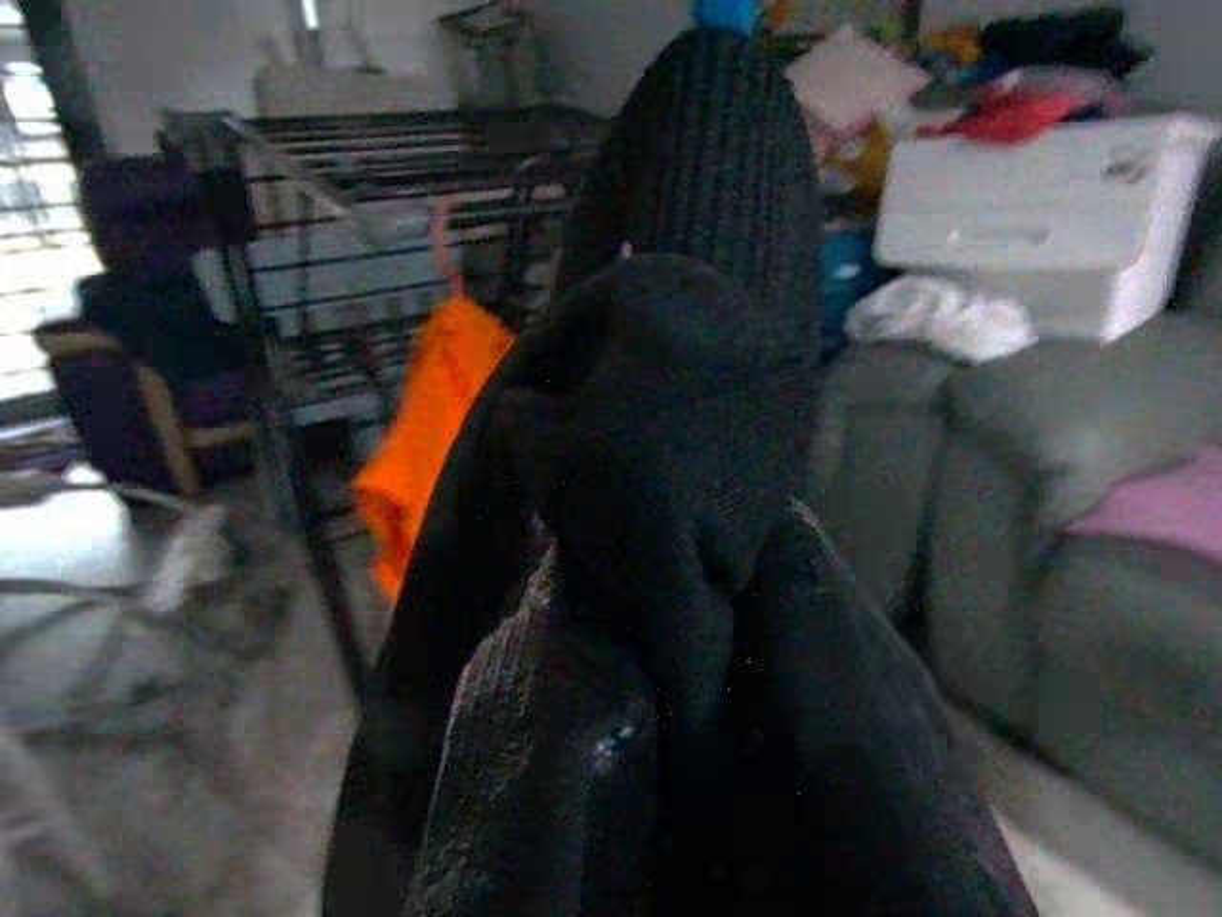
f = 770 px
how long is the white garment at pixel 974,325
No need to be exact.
25 centimetres

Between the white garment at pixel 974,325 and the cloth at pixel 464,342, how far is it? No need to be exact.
72 centimetres

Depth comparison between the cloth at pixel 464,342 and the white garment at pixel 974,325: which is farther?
The white garment

